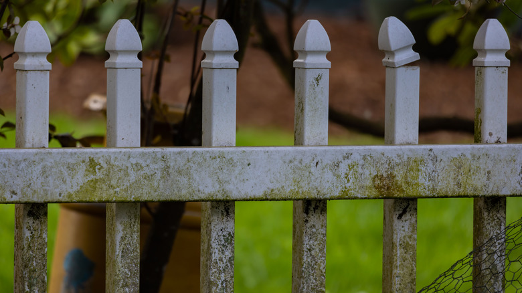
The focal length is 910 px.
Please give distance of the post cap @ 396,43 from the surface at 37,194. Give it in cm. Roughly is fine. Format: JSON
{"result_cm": 47}
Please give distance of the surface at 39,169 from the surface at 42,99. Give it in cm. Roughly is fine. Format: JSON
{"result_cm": 9}
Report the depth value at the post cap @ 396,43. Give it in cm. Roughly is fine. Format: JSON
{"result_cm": 113}
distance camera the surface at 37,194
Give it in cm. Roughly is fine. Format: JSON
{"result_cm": 103}
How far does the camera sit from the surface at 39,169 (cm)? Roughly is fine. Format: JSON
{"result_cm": 103}
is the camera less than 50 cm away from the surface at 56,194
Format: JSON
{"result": false}
